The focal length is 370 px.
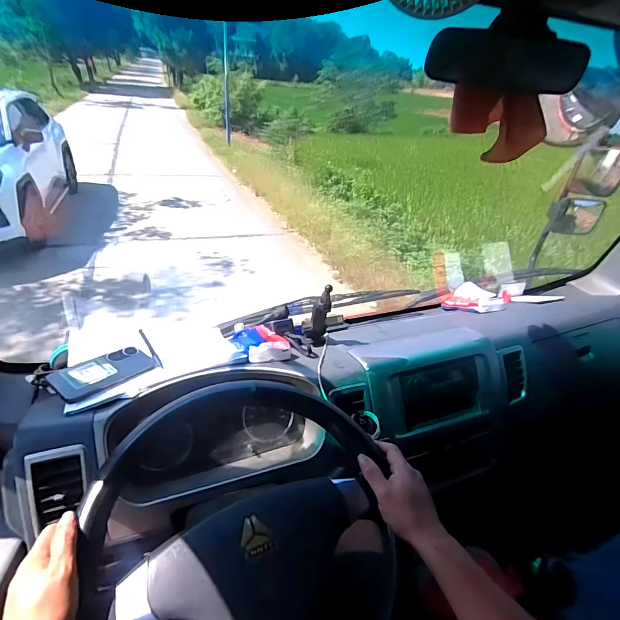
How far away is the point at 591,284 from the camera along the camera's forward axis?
1158 millimetres

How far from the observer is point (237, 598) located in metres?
0.41

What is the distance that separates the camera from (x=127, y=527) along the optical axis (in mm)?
583

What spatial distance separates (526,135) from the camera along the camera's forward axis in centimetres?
59.9

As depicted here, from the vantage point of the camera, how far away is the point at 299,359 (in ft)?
2.45

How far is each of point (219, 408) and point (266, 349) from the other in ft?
0.49

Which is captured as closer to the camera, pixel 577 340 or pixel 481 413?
pixel 481 413

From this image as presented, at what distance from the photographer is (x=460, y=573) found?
0.43 metres

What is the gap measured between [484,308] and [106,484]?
0.93 metres

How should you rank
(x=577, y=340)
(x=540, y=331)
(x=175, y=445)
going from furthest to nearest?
(x=577, y=340)
(x=540, y=331)
(x=175, y=445)

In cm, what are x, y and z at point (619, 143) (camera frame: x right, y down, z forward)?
(147.1, -79.3, 176.0)

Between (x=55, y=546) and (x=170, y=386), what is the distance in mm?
272

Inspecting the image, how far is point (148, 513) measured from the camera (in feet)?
1.89

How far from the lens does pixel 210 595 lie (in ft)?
1.34

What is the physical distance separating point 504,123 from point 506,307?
1.819 ft

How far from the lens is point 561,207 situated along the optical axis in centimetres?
151.6

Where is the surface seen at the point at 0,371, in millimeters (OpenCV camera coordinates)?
(-543, 108, 651)

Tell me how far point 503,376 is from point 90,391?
80.5 centimetres

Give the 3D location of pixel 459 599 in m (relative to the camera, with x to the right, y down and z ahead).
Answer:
(0.169, 0.328, 0.419)

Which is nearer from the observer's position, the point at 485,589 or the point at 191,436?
the point at 485,589

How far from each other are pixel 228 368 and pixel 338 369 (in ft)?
0.67

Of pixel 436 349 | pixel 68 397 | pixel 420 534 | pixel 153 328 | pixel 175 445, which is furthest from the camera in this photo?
pixel 153 328

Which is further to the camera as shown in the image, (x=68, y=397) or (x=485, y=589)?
(x=68, y=397)
